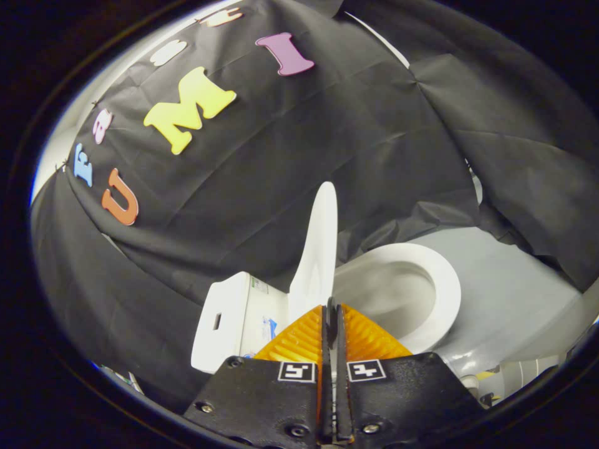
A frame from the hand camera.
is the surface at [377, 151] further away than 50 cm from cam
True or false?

True.

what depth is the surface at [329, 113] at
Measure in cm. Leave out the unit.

74.6

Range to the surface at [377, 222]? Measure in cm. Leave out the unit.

112.9

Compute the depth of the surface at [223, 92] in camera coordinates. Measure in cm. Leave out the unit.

62.4

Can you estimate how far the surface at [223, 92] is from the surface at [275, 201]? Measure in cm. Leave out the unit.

67.3

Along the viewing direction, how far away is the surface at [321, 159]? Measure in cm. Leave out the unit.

88.8

